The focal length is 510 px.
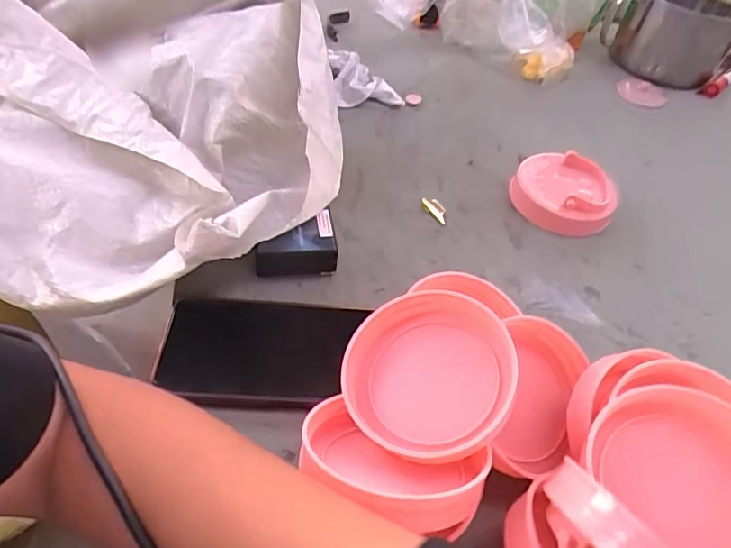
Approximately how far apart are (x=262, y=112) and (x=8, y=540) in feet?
1.34

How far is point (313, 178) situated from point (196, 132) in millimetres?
125

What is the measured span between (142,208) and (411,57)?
0.41m

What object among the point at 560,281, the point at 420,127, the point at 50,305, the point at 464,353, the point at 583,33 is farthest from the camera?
the point at 583,33

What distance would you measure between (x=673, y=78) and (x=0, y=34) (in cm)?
74.5

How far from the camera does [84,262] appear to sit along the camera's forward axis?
38.2cm

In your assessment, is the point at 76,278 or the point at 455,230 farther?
the point at 455,230

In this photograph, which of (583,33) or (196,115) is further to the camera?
(583,33)

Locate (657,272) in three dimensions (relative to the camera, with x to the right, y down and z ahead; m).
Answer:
(0.248, -0.001, 0.437)

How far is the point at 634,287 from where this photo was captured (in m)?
0.42

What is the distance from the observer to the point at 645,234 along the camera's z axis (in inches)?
18.08

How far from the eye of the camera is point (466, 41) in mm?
635

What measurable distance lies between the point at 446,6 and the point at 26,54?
1.442 ft

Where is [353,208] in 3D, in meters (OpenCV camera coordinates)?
(-0.011, -0.059, 0.464)

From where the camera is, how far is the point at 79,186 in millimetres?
405

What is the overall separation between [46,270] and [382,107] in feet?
1.22

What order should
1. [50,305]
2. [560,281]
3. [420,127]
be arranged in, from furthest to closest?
[420,127] → [560,281] → [50,305]

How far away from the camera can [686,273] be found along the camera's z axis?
0.44 meters

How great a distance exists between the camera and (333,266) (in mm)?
406

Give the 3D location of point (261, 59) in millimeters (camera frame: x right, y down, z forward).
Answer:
(-98, -201, 482)

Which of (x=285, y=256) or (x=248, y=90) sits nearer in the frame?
(x=285, y=256)

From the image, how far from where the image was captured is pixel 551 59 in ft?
1.97

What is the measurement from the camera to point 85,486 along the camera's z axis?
0.759ft
